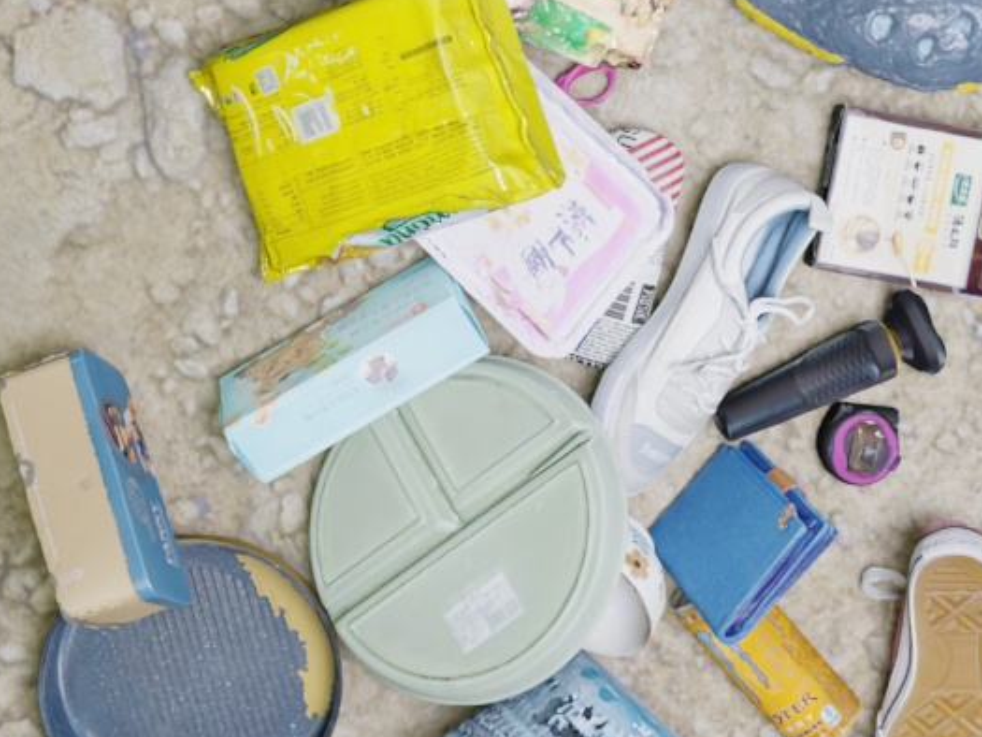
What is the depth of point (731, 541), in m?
1.126
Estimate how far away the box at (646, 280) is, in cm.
115.6
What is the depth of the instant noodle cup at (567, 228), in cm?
110.4
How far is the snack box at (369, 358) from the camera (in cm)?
111.8
